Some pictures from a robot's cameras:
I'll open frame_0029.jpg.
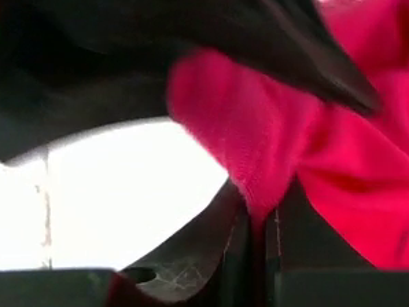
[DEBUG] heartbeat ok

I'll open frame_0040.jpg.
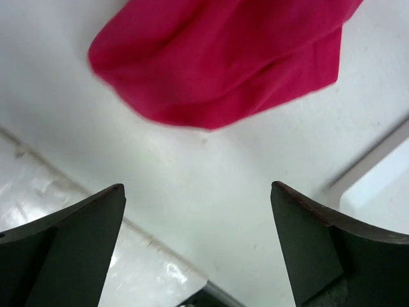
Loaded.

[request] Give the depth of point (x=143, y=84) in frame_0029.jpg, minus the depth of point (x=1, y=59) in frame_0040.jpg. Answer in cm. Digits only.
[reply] -5.7
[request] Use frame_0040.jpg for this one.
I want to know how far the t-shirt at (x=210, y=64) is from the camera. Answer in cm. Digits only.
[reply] 17.7
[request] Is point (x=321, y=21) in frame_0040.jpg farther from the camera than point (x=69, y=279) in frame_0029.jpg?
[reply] yes
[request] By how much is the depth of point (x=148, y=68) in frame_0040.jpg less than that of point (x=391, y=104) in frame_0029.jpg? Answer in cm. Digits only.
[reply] 5.3
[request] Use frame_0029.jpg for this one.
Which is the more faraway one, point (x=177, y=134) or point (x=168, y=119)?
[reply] point (x=177, y=134)
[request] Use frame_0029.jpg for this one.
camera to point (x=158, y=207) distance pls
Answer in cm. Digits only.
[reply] 34.1
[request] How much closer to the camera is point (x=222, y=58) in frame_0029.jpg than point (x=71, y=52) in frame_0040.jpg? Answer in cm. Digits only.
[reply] 4.9
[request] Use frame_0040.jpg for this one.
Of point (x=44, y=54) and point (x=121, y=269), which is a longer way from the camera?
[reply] point (x=121, y=269)
